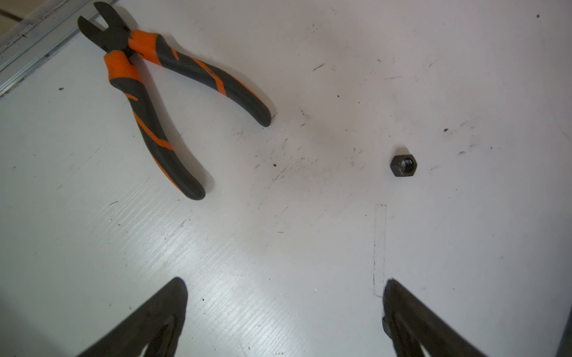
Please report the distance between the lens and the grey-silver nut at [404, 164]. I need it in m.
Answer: Depth: 0.202 meters.
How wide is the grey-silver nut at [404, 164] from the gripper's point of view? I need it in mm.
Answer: I'd estimate 25 millimeters.
